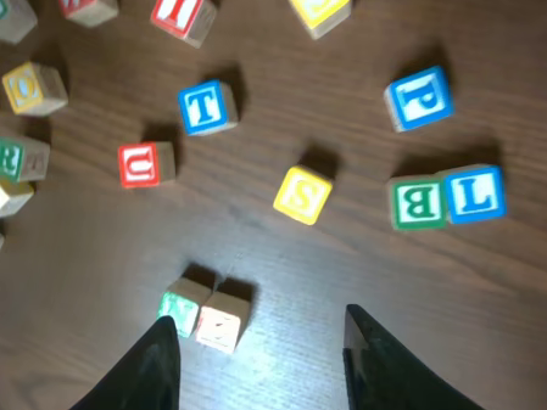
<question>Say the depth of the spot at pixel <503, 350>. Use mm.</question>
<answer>282 mm</answer>
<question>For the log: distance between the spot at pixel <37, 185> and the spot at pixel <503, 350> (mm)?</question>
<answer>386 mm</answer>
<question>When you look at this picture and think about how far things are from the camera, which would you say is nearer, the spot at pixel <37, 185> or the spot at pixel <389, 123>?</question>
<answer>The spot at pixel <389, 123></answer>
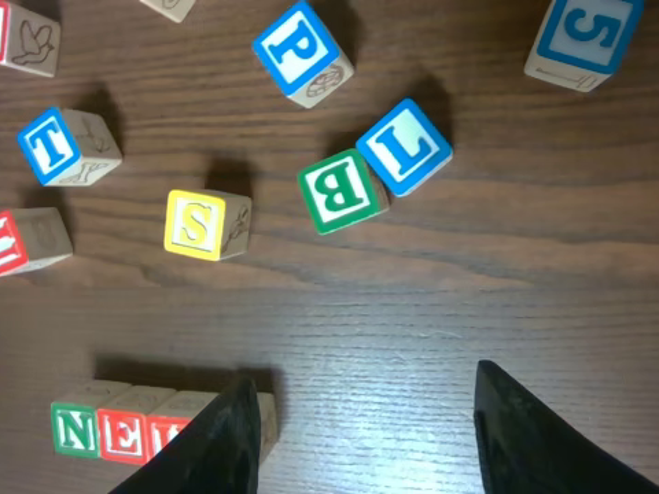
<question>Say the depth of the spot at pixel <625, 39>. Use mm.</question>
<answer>156 mm</answer>
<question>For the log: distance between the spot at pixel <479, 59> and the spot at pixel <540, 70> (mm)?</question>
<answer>29 mm</answer>
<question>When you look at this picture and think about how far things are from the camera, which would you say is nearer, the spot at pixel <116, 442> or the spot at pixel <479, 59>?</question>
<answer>The spot at pixel <479, 59></answer>
